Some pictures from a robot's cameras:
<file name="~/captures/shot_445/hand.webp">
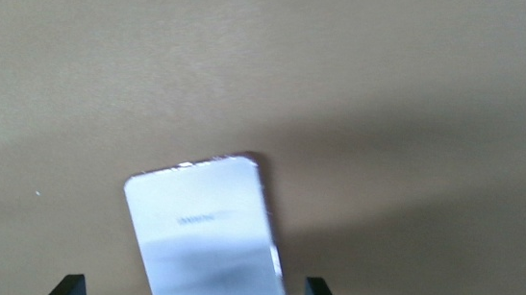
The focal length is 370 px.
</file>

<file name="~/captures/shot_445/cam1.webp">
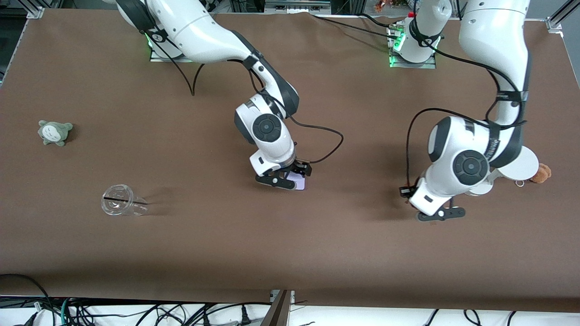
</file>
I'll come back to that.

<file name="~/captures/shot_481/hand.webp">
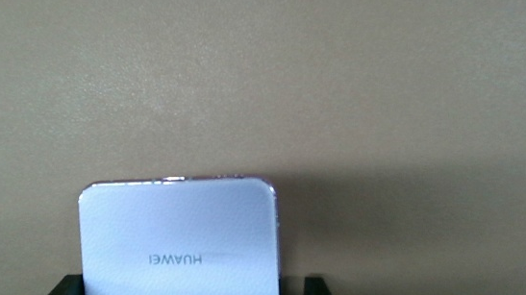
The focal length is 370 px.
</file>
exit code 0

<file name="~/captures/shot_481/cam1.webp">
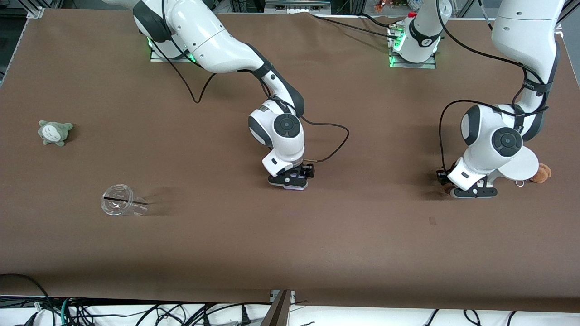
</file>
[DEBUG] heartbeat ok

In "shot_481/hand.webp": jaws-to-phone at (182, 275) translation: Left: 0.4 cm / up: 1.9 cm / back: 2.9 cm.
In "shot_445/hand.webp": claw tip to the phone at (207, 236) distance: 3.4 cm.
